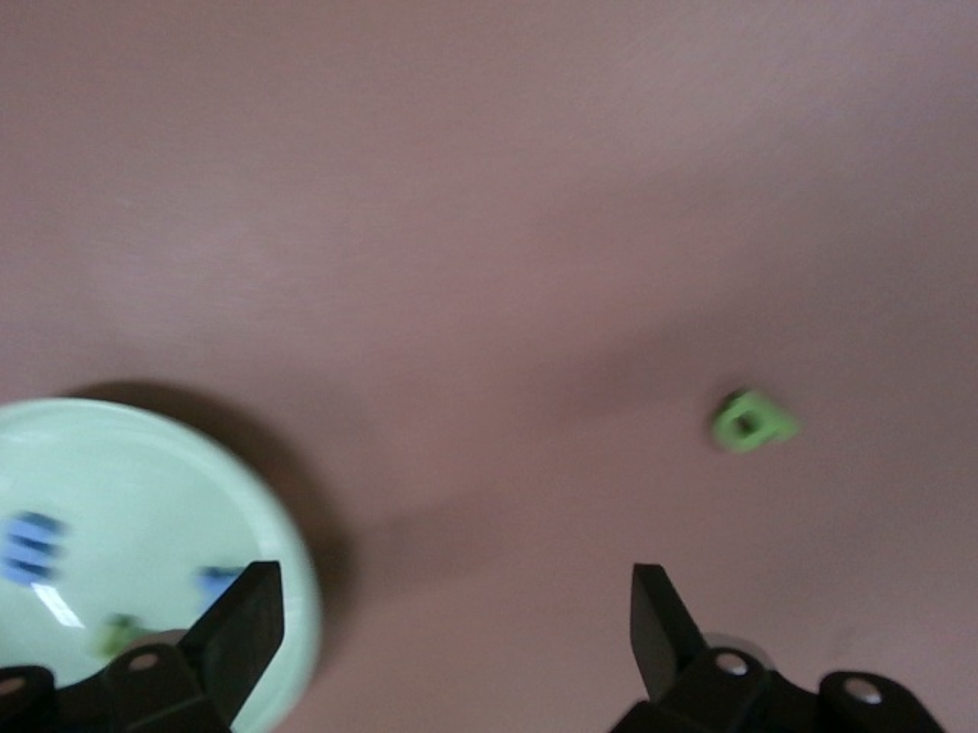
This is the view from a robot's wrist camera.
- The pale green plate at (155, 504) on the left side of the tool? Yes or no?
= yes
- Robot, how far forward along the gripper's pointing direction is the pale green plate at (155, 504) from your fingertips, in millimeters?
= 124
